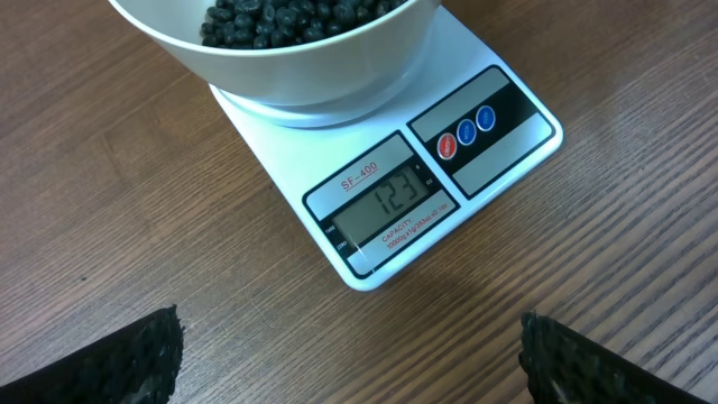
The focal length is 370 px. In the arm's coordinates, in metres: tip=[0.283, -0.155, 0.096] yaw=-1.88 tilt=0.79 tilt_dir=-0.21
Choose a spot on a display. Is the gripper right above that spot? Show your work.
Display: at (399, 191)
Going straight down, the gripper lands at: (377, 330)
Offset right in the picture ~ 0.014 m
Offset up in the picture ~ 0.072 m
Picture right, in the arm's axes = (cos(yaw), sin(yaw)) = (cos(-1.88), sin(-1.88)) = (-0.304, -0.953)
Picture up, in the arm's axes = (-sin(yaw), cos(yaw)) = (0.953, -0.304)
Move = offset right * picture right + offset up * picture up = 0.014 * (-0.304, -0.953) + 0.072 * (0.953, -0.304) = (0.064, -0.035) m
Target = tip + move = (0.283, -0.155) + (0.064, -0.035) = (0.347, -0.190) m
Distance to move = sqrt(0.064**2 + (-0.035)**2) = 0.073 m
Lined up (within 0.02 m)? 0.073 >= 0.02, so no
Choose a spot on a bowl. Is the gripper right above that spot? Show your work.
Bowl: at (312, 73)
Going straight down, the gripper lands at: (377, 330)
Offset right in the picture ~ -0.021 m
Offset up in the picture ~ 0.097 m
Picture right, in the arm's axes = (cos(yaw), sin(yaw)) = (cos(-1.88), sin(-1.88)) = (-0.304, -0.953)
Picture up, in the arm's axes = (-sin(yaw), cos(yaw)) = (0.953, -0.304)
Move = offset right * picture right + offset up * picture up = -0.021 * (-0.304, -0.953) + 0.097 * (0.953, -0.304) = (0.099, -0.009) m
Target = tip + move = (0.283, -0.155) + (0.099, -0.009) = (0.382, -0.164) m
Distance to move = sqrt(0.099**2 + (-0.009)**2) = 0.099 m
Lined up (within 0.02 m)? 0.099 >= 0.02, so no
